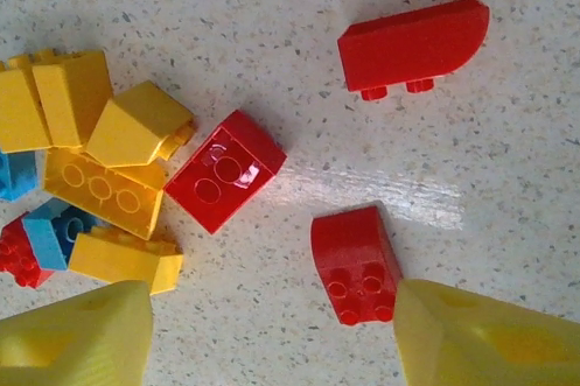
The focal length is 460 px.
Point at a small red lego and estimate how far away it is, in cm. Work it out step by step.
Pixel: (358, 268)
Opposite edges: (338, 214), (377, 320)
Size in the image = sqrt((377 - 338)^2 + (320 - 214)^2) = 113 px
Real size: about 4.9 cm
Depth = focal length * real size / size in the image = 460 * 4.9 / 113 = 19.9 cm
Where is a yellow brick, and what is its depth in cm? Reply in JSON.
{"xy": [142, 125], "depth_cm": 19.1}
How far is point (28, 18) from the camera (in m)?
0.226
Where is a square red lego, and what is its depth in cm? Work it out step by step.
Pixel: (15, 259)
Opposite edges: (4, 226), (31, 287)
Size in the image = sqrt((31 - 4)^2 + (287 - 226)^2) = 67 px
Real size: about 4.1 cm
Depth = focal length * real size / size in the image = 460 * 4.1 / 67 = 28.1 cm
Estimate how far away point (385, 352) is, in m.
0.236
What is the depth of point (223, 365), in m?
0.276
